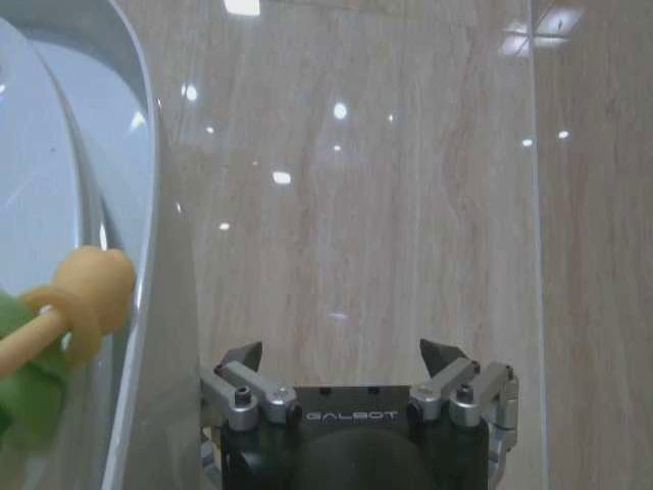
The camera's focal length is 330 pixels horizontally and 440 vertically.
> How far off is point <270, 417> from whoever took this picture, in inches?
about 4.9 in
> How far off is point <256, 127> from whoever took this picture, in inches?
about 17.5 in
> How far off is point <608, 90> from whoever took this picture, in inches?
about 13.2 in
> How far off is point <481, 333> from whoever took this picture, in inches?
about 15.7 in
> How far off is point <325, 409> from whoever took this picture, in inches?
about 5.1 in
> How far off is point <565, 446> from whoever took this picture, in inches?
about 14.2 in
